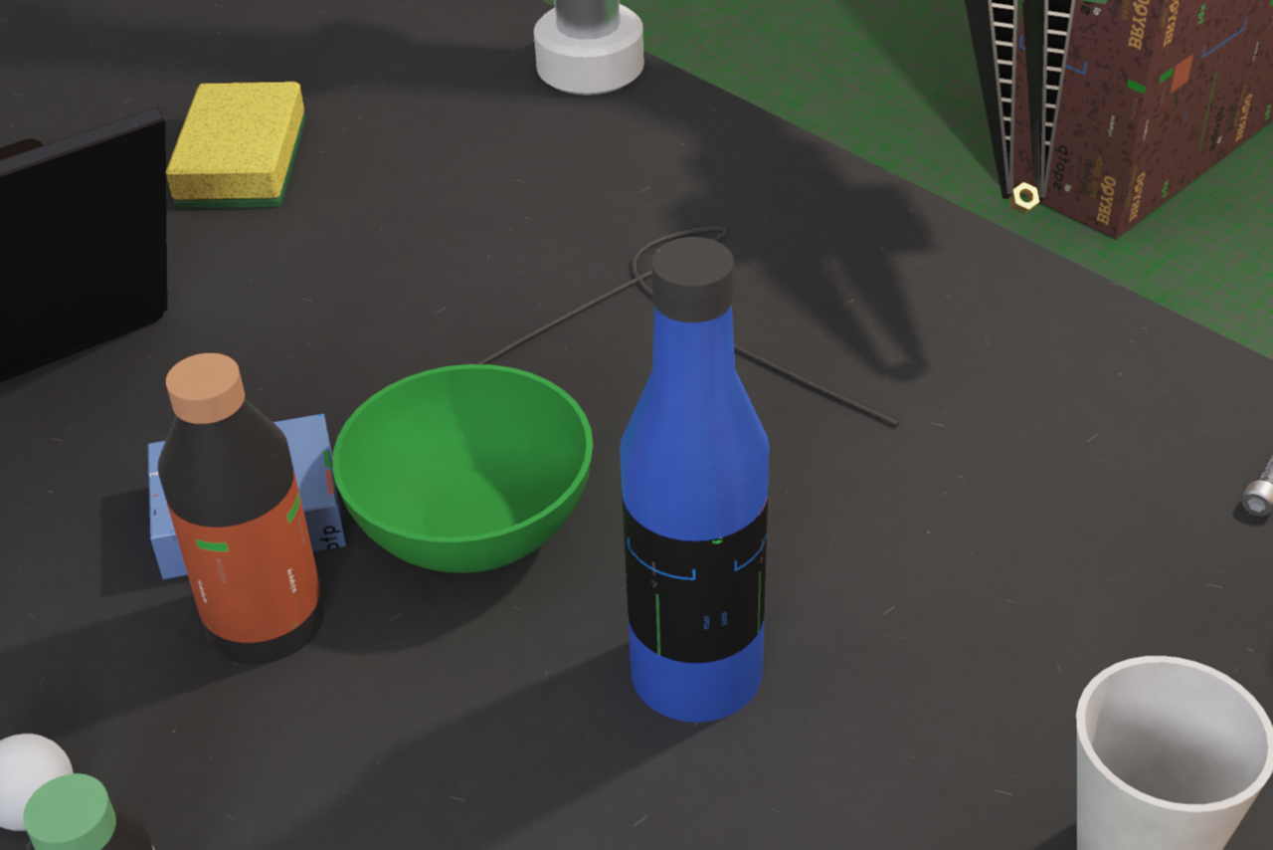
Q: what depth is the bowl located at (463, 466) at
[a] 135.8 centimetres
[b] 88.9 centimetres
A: [b]
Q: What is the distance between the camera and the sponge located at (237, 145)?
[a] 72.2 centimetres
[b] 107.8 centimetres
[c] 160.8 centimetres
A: [b]
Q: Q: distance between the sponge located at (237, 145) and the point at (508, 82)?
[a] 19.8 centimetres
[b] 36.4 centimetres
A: [a]
